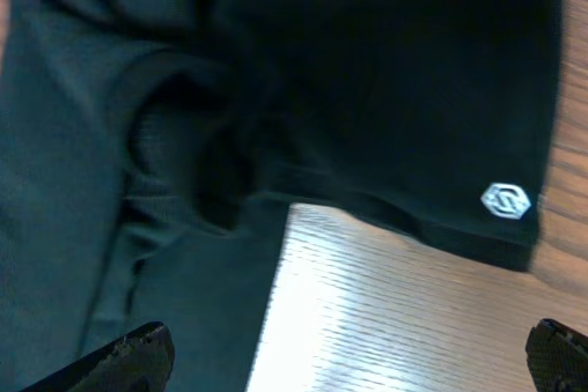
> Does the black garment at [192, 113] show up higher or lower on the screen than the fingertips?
higher
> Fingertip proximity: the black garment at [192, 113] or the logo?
black garment
